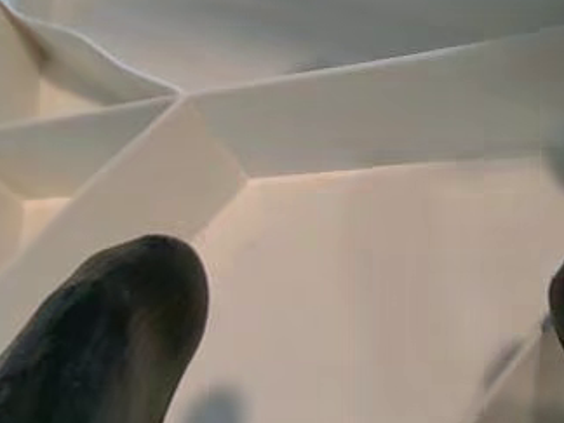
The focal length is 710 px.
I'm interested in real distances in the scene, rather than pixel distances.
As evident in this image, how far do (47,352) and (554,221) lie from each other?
10.7 cm

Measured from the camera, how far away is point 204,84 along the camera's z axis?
0.228m

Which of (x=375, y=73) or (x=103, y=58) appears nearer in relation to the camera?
(x=375, y=73)

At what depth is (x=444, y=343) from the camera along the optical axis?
5.30 inches

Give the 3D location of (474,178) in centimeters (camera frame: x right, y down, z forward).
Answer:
(4.4, -0.8, 16.0)

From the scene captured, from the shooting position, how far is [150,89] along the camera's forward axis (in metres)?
0.231

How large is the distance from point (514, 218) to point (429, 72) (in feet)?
0.125

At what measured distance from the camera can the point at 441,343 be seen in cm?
13.5

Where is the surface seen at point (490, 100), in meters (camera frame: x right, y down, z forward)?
(0.046, -0.025, 0.156)

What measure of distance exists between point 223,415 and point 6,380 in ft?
0.275

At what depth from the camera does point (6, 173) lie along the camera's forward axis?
0.729ft

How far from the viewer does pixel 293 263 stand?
0.167m

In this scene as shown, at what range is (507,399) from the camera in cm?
10.4

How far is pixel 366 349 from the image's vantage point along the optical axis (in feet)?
0.466

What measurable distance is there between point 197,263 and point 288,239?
7.2 cm

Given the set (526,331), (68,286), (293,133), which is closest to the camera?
(68,286)

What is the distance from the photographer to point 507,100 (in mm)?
155

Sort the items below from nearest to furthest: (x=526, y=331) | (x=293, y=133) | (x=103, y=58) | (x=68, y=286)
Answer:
(x=68, y=286) < (x=526, y=331) < (x=293, y=133) < (x=103, y=58)

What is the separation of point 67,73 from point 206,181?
10.9cm

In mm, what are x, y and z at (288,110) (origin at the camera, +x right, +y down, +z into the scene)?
(2, -25, 177)

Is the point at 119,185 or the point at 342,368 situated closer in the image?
the point at 342,368

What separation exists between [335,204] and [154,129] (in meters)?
0.055

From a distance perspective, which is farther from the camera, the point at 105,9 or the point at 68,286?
the point at 105,9
